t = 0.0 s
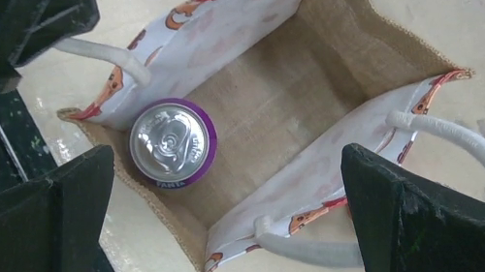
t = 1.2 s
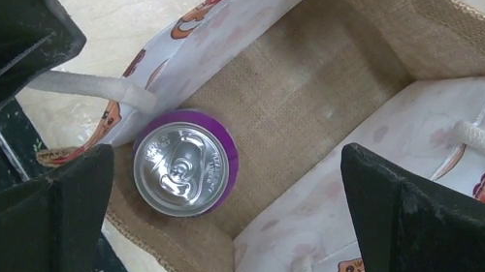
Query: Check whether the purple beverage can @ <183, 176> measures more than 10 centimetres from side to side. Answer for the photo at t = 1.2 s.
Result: no
